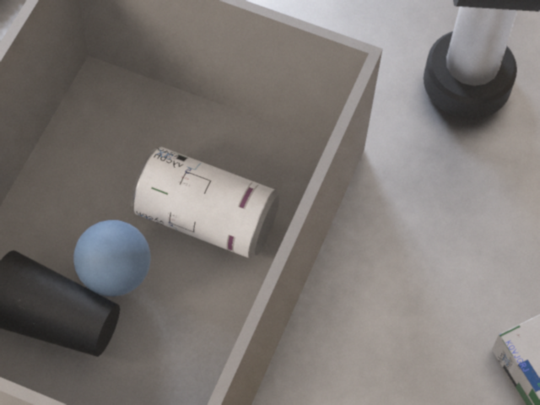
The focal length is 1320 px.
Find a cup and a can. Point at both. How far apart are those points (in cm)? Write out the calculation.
Cup: at (53, 306), depth ≈ 112.0 cm
Can: at (204, 202), depth ≈ 117.1 cm
Difference in the image plane ≈ 15.4 cm
Depth difference = 117.1 − 112.0 = 5.1 cm
Distance = √(difference in the image plane² + depth difference²) = √(15.4² + 5.1²) = 16.2 cm
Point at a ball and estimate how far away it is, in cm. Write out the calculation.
Location: (111, 258)
Edge pixels: (95, 291), (128, 224)
Size in pixels = √((128 − 95)² + (291 − 224)²) = 75 px
Physical size ≈ 6.4 cm
Distance = focal length × physical size / size in pixels = 1320 × 6.4 / 75 = 112.6 cm
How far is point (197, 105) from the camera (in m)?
1.29
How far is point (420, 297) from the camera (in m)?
1.21
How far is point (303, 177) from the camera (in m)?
1.26
